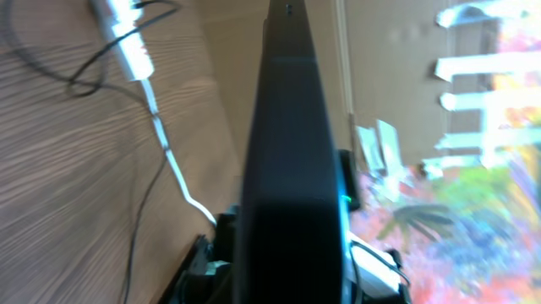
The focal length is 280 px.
Input: Along the viewing direction, how far away is pixel (x=399, y=127), in centimetres? Leave out the unit.
Output: 92.3
Input: Where along the depth axis is pixel (x=63, y=262), counting from the camera, in centimetres? Leave out the unit.
Output: 37.4
Input: What distance is pixel (x=370, y=265) from the camera at, in centimetres? Leave out the unit.
Output: 41.6
Input: Give me the depth of pixel (x=19, y=258). Measure in centimetres. Leave out the unit.
Output: 32.5
Input: Please report how much more distance separates the camera from pixel (x=472, y=72) than from pixel (x=108, y=274). Measure in centimetres. Leave out the unit.
Output: 39.6
Input: What distance separates pixel (x=144, y=197) from the camera, in centimetres? Leave out the unit.
Output: 54.2
